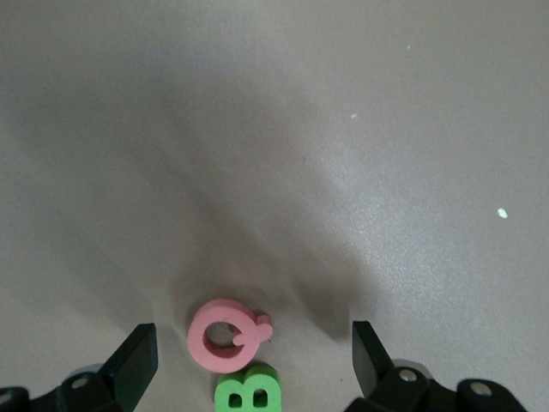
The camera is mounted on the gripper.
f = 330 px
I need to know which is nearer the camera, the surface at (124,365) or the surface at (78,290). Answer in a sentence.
Weighing the surface at (124,365) against the surface at (78,290) for camera distance, the nearer is the surface at (124,365).

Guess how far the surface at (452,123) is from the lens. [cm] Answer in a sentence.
The camera depth at the surface at (452,123) is 14.2 cm.

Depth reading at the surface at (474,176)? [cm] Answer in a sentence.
The camera sees the surface at (474,176) at a depth of 14.5 cm.

